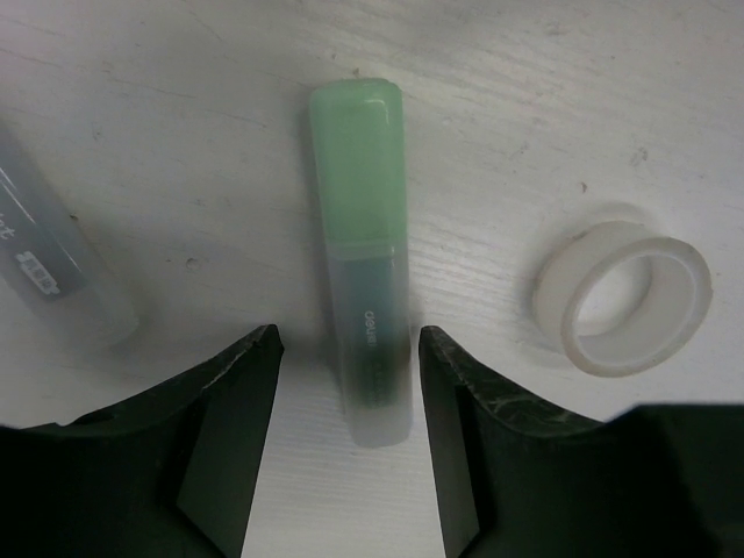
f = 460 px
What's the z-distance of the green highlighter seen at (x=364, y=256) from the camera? 128 mm
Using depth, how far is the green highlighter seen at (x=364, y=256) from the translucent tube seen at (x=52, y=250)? 83 mm
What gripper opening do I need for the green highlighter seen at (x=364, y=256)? 24 mm
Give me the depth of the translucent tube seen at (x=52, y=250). 120 mm
